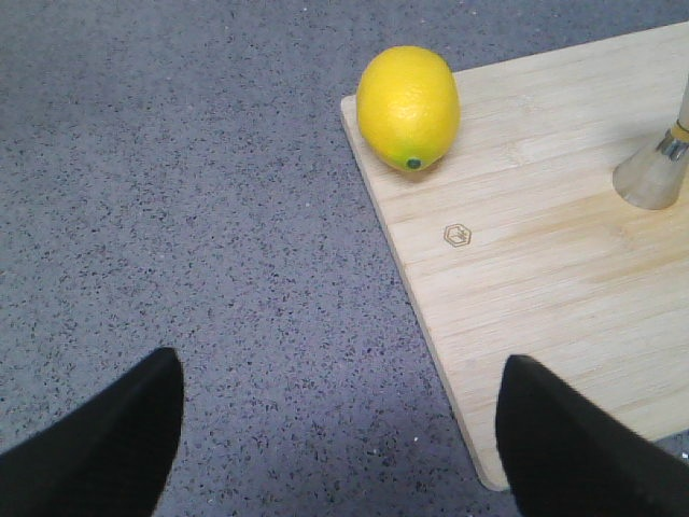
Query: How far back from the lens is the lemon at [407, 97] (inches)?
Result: 12.2 inches
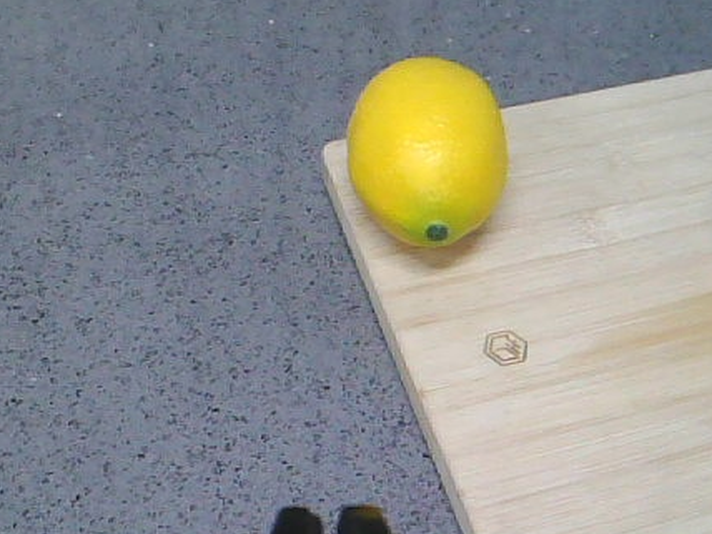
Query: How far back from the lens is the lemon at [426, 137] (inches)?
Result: 12.2 inches
